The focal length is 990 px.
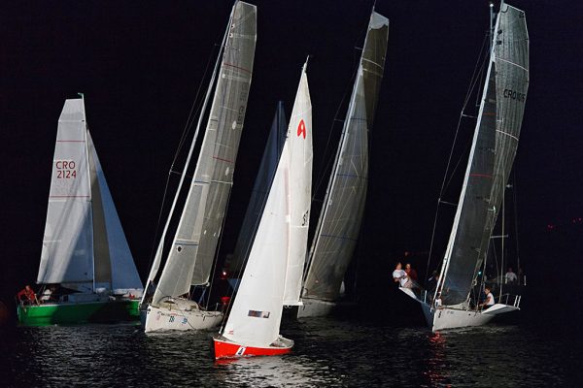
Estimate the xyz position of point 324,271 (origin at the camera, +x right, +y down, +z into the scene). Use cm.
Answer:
(162, 384, 4912)

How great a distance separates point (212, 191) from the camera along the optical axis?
45.6 metres

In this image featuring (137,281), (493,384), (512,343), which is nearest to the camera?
(493,384)

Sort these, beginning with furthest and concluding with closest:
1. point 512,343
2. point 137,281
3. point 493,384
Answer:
point 137,281 → point 512,343 → point 493,384

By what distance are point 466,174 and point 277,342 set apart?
43.3ft

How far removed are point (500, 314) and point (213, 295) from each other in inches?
737

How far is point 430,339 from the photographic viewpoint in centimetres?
4203

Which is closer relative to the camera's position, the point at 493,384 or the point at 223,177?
the point at 493,384

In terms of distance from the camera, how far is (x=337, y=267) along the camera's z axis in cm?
4953

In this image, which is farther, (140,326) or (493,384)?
(140,326)

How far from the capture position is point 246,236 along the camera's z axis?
54.0 metres

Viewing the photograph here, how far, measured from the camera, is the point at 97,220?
49500mm

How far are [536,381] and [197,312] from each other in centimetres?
1511

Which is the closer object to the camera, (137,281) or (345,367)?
(345,367)

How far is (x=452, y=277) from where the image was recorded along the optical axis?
4438 centimetres

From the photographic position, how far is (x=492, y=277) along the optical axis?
59812mm

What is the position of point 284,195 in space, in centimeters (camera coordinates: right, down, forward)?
(-27, 5, 3675)

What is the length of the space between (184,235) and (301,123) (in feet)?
28.6

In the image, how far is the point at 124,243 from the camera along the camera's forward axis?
162 feet

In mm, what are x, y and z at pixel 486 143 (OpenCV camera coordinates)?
(8943, -2342, 45344)

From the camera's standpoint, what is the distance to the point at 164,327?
137ft

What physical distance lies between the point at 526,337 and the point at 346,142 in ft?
44.6

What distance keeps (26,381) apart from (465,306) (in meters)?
20.7
